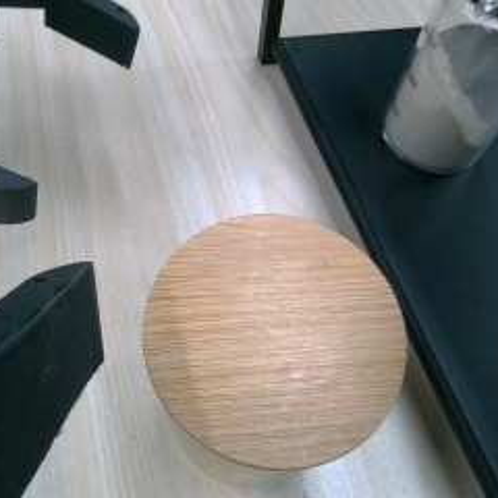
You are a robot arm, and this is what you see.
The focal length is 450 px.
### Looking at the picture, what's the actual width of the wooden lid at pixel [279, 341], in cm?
roughly 11 centimeters

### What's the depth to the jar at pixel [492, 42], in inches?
Roughly 11 inches.

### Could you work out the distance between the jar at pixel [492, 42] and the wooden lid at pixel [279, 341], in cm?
23 centimeters

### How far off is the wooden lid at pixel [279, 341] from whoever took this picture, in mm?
Around 198 millimeters.

